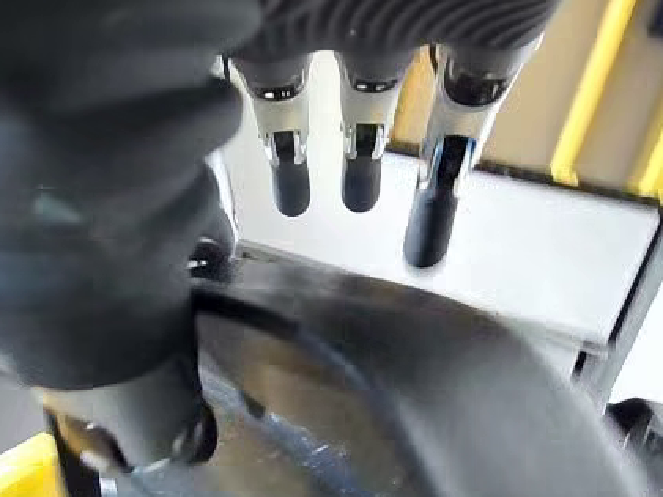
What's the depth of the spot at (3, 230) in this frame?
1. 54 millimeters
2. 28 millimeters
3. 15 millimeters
1
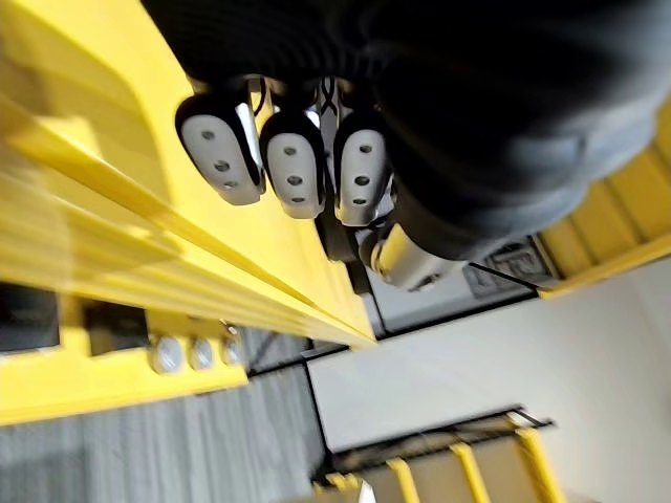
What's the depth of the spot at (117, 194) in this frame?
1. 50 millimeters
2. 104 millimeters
2
